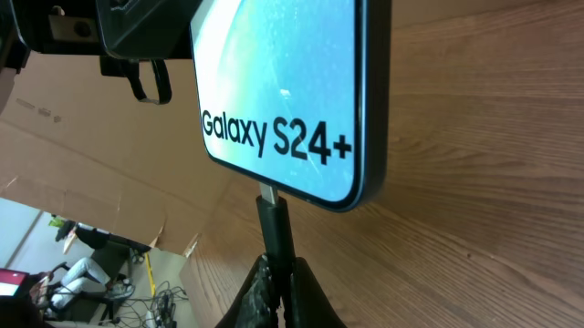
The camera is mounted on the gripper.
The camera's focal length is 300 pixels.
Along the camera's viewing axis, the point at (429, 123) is 478mm out.
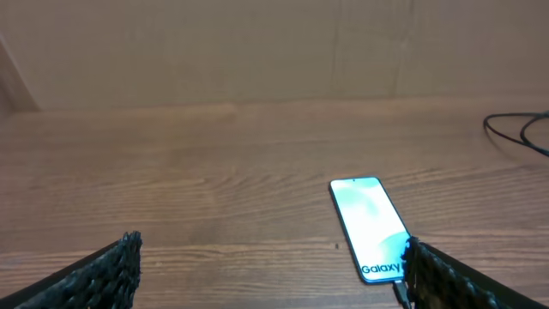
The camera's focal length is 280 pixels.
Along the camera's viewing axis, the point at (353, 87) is 626mm out.
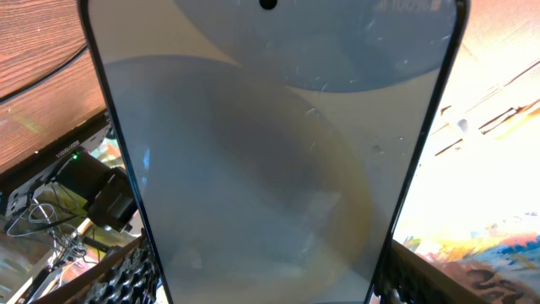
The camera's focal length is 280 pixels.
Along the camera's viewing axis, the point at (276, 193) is 78mm out.
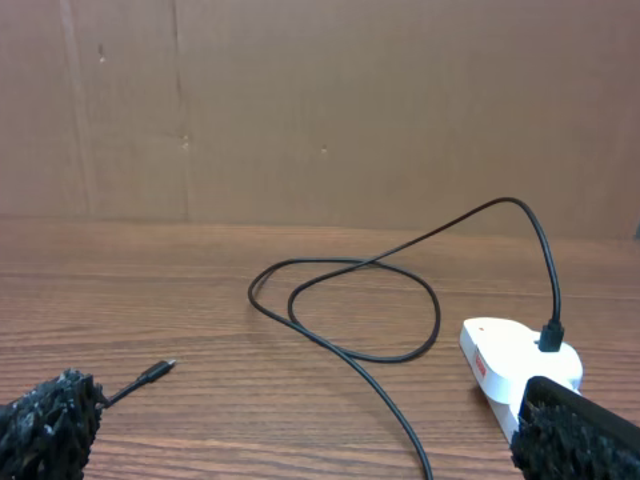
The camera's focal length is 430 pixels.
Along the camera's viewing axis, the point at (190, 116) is 570mm out.
